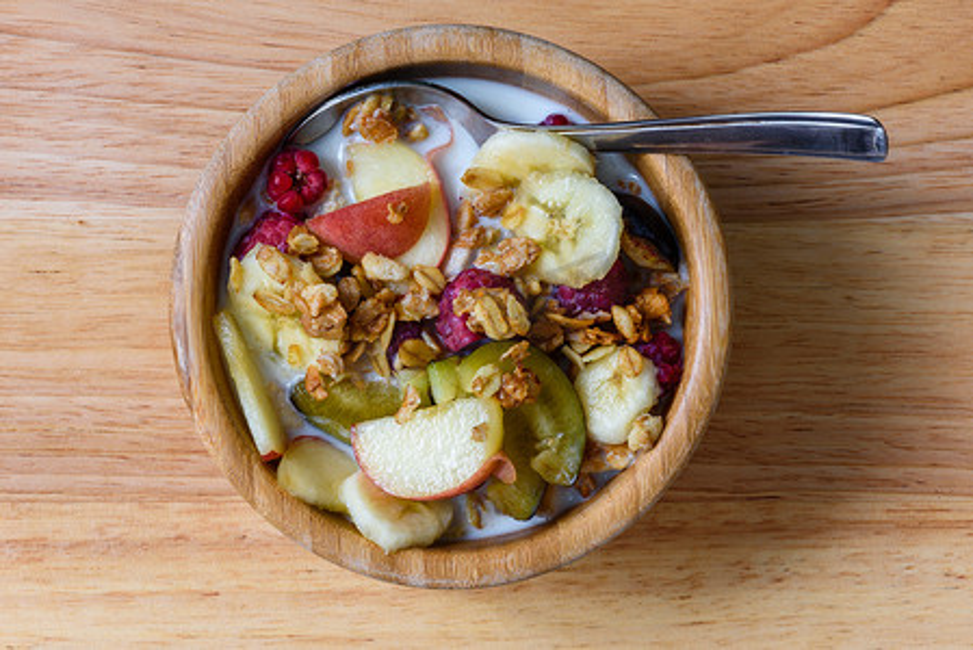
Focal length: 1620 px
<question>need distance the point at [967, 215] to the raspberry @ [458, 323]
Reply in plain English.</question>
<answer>About 173 millimeters, straight-line.</answer>
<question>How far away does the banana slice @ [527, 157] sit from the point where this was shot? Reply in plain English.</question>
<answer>Its depth is about 453 millimeters.</answer>
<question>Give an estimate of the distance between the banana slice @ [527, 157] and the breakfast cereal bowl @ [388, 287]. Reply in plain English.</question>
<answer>It's about 54 millimeters.</answer>
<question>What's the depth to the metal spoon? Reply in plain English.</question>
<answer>446 millimeters.</answer>
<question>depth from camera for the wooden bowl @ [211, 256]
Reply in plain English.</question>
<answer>I'd estimate 457 millimeters.</answer>
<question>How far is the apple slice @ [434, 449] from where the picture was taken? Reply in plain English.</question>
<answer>Depth: 451 millimeters.</answer>
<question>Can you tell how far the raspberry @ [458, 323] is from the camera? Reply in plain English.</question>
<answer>Approximately 449 millimeters.</answer>
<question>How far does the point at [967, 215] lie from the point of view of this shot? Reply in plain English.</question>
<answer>Looks like 510 millimeters.</answer>
